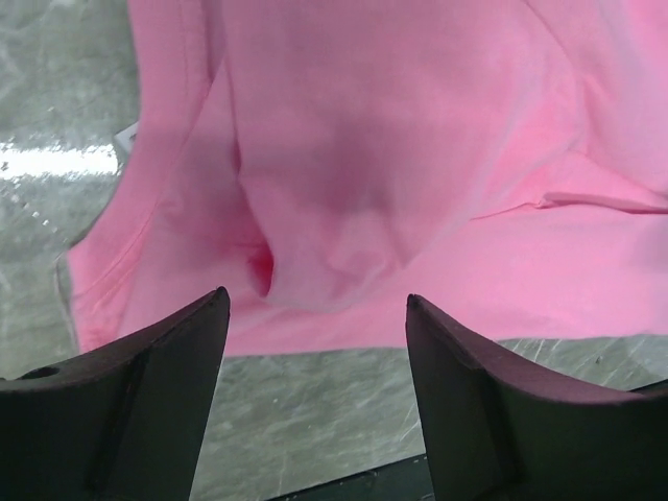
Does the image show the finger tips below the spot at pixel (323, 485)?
no
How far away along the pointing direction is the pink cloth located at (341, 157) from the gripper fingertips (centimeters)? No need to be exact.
8 centimeters
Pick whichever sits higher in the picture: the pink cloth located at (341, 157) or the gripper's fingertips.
the pink cloth located at (341, 157)
